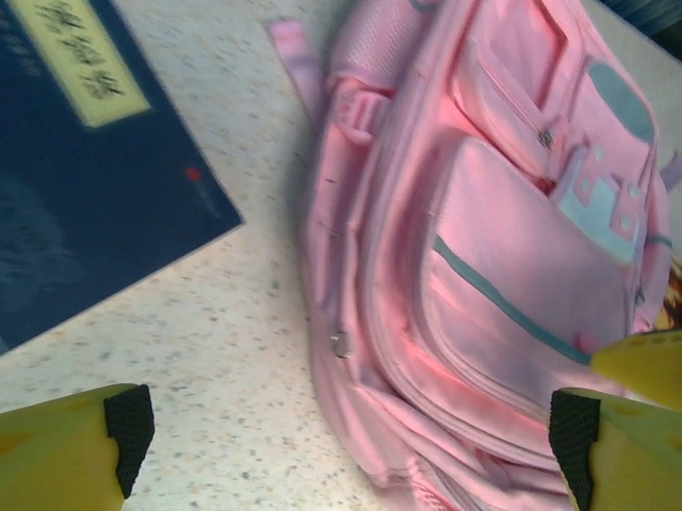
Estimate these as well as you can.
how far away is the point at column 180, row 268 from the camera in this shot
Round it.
22 cm.
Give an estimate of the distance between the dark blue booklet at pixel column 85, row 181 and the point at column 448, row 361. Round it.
20 cm.
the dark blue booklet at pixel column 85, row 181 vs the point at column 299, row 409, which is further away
The point at column 299, row 409.
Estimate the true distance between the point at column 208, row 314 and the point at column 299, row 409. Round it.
8 cm.
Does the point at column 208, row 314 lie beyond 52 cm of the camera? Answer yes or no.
No.
